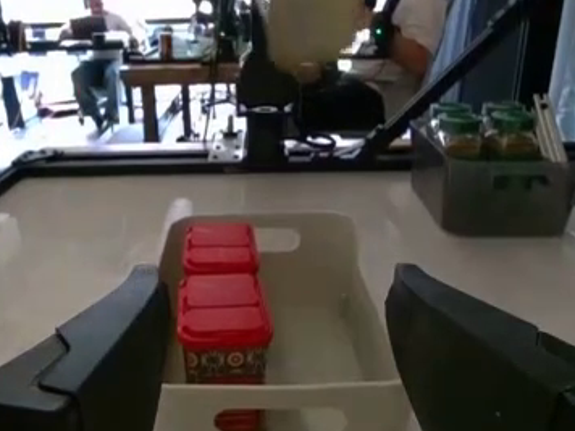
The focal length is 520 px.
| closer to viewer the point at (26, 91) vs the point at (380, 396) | the point at (380, 396) |
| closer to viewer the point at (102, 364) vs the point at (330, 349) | the point at (102, 364) |
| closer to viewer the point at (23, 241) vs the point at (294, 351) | the point at (294, 351) |
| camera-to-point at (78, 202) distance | 62.8 cm |
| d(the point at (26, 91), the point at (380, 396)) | 346.8 cm |
